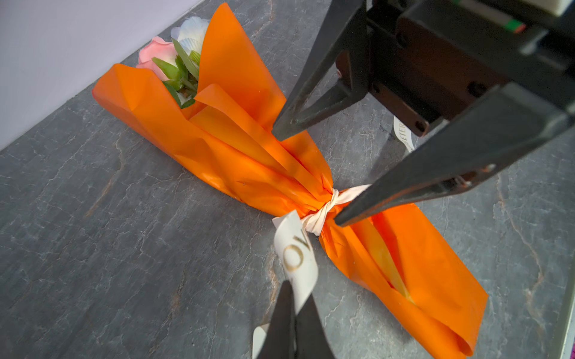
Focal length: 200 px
Query: So which is further, the point at (116, 229) or the bouquet at (237, 156)? Reply in plain English.
Result: Between the bouquet at (237, 156) and the point at (116, 229), the one that lies farther from the camera is the point at (116, 229).
Query: Please compare the fake flowers at (165, 56) and the cream ribbon at (323, 208) and say which is nearer to the camera. Reply in plain English.
Result: Of the fake flowers at (165, 56) and the cream ribbon at (323, 208), the one in front from the camera's view is the cream ribbon.
Query: Checking: how far is the point at (427, 162) from my camera right now, in centimetres? No need to be exact. Reply in plain English.
Result: From the lens, the point at (427, 162) is about 8 centimeters away.
Query: How far are the cream ribbon at (323, 208) and the fake flowers at (165, 56) from each other, in centimetres? No need to be exact. Reply in plain English.
Result: The 3D distance between the cream ribbon at (323, 208) and the fake flowers at (165, 56) comes to 27 centimeters.
Query: The point at (111, 244) is how far from the camera, in centimetres? No need to be exact. Reply in plain English.
Result: The distance from the camera to the point at (111, 244) is 26 centimeters.
Query: Can you tell me whether the point at (270, 291) or the point at (270, 48) is closer to the camera? Reply in plain English.
Result: Comparing the point at (270, 291) and the point at (270, 48), the smaller distance from the camera belongs to the point at (270, 291).
Query: Which is nearer to the camera, would you say: the point at (91, 320) or the point at (83, 89)? Reply in plain English.
Result: Between the point at (91, 320) and the point at (83, 89), the one more in the foreground is the point at (91, 320).
